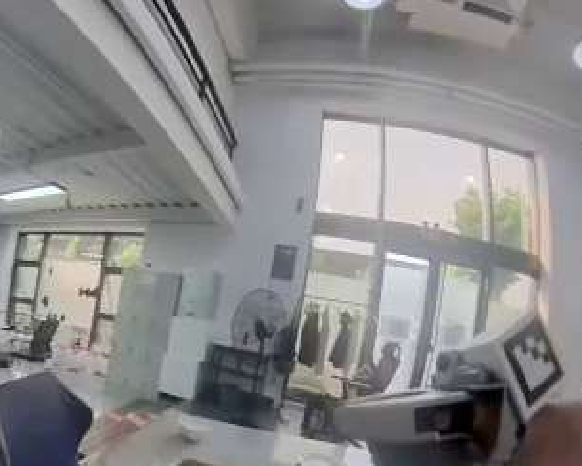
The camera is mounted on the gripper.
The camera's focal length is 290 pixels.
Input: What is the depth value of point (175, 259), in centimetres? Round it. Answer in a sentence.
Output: Seen from the camera, point (175, 259) lies at a depth of 394 cm.
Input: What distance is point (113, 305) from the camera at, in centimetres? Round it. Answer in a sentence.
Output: The z-distance from the camera to point (113, 305) is 379 cm.
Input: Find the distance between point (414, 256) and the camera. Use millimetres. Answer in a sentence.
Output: Seen from the camera, point (414, 256) lies at a depth of 4214 mm.
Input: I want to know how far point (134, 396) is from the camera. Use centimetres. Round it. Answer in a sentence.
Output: The camera sees point (134, 396) at a depth of 285 cm.
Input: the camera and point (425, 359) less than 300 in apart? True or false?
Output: True.
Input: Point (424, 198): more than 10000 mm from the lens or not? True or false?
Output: False.
